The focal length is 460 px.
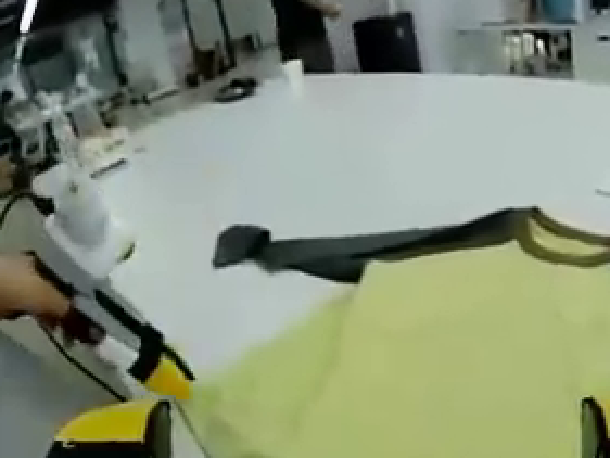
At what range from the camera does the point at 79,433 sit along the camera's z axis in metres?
0.100

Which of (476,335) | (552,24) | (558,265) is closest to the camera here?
(476,335)

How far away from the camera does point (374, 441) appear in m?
0.303

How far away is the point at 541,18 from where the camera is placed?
217.0cm

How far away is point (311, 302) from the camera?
1.599 feet

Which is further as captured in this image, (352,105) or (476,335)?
(352,105)

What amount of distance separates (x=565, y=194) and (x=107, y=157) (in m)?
1.263

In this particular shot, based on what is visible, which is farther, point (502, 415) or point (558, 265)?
point (558, 265)

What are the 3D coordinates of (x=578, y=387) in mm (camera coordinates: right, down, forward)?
(200, 123, 286)

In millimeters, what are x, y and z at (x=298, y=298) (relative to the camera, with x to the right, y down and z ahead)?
(-8, 76, 503)

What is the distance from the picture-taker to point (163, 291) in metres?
0.583

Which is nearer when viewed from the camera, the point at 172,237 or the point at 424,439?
the point at 424,439

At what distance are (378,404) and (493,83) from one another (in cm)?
104.7

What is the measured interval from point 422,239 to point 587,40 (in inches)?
85.04

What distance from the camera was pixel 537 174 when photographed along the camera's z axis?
0.613 m

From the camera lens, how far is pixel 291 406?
1.175ft

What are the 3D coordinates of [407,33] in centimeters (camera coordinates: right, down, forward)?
(63.1, -126.2, 272.1)

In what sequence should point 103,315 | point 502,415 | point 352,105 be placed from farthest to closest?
point 352,105 > point 103,315 > point 502,415

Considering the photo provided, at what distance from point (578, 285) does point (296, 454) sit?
299mm

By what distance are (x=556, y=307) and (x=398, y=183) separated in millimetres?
374

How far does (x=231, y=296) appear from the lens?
0.539 m

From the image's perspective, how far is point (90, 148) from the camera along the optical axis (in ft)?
4.323

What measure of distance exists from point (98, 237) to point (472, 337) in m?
0.317
